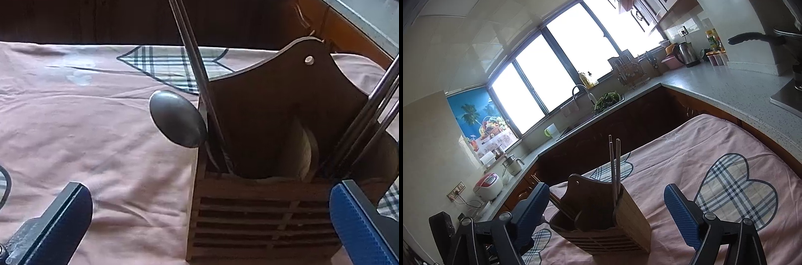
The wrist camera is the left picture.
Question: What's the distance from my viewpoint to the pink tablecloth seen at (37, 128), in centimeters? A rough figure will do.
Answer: ~36 cm

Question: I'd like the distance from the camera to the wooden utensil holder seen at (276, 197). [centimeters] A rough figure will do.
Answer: ~21 cm

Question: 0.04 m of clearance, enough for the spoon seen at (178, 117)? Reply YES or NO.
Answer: YES

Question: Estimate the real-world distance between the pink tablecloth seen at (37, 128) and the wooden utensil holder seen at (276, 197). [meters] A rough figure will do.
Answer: ~0.29 m

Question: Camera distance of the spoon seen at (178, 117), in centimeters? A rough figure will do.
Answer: ~16 cm

